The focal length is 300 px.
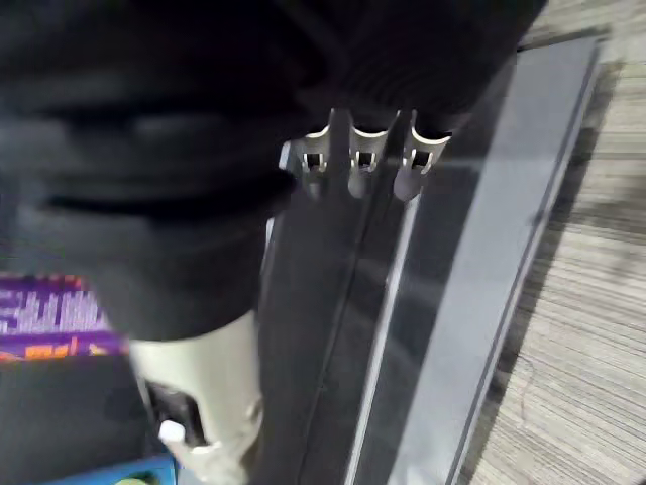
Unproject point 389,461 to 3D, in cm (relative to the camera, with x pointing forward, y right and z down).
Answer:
(54.0, 13.1, 36.5)

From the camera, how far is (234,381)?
7.0cm

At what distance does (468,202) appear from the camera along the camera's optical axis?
1.536 ft

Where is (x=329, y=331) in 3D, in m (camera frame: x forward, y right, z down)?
(0.651, 0.031, 0.164)

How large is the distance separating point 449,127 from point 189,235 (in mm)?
79

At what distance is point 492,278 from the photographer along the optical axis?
0.436 metres

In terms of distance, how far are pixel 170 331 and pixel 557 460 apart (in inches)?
25.01

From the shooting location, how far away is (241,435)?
0.252 feet

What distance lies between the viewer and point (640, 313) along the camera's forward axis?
0.406m

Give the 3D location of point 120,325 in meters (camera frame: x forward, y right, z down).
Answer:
(0.061, -0.039, 0.014)

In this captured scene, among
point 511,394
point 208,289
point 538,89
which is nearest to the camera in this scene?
point 208,289

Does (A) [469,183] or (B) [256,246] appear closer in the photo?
(B) [256,246]

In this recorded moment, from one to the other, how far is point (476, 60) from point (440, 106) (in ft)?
0.041

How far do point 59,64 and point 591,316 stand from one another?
0.610 meters

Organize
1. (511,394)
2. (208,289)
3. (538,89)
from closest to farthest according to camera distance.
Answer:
1. (208,289)
2. (538,89)
3. (511,394)

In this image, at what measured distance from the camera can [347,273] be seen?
2.098ft

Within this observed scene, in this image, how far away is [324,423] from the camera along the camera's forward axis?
67.6 centimetres

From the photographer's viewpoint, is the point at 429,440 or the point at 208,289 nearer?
the point at 208,289

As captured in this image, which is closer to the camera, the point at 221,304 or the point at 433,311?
the point at 221,304

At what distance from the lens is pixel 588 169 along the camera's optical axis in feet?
1.512

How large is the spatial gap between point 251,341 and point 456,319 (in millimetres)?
470

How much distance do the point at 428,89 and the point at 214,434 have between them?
94 mm

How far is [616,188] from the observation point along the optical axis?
0.436 m
